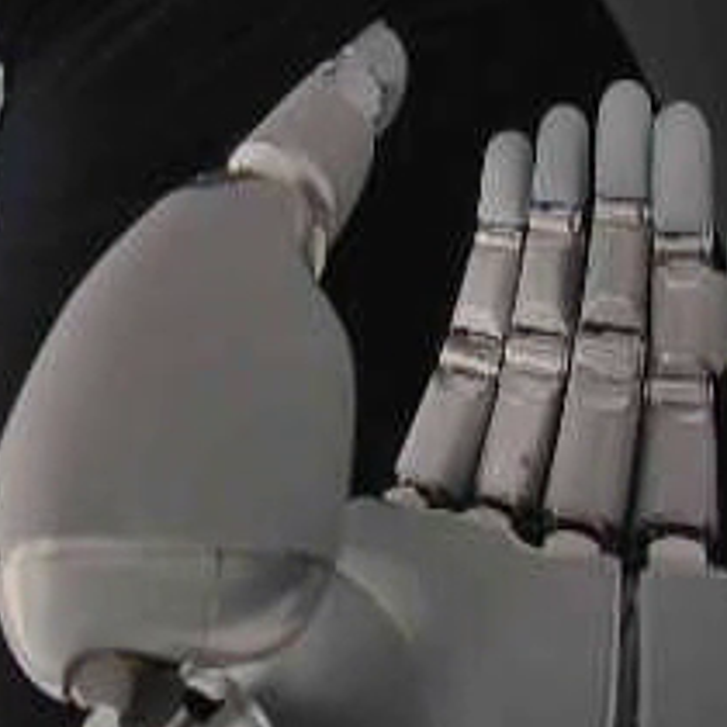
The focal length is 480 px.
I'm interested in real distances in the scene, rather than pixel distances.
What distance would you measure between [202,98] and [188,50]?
0.170m

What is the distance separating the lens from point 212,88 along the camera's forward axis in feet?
3.396

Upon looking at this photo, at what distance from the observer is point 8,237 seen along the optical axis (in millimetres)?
1310

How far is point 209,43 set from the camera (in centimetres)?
106.5

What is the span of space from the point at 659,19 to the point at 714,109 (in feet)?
0.260

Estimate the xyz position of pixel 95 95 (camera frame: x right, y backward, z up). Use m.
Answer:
(-0.856, -1.228, 0.636)

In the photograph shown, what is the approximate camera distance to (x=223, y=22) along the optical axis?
3.475ft

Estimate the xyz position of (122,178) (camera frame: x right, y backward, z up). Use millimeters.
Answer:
(-647, -1113, 371)

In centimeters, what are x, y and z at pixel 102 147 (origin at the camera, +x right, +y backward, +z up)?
(-76.3, -117.0, 46.9)

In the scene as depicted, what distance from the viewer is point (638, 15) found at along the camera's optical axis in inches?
12.16

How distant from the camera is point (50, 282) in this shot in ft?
3.889

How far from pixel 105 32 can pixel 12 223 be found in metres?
0.617

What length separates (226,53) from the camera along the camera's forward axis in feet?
3.400

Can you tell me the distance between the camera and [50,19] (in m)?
1.427

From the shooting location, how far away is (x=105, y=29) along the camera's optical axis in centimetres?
127.2
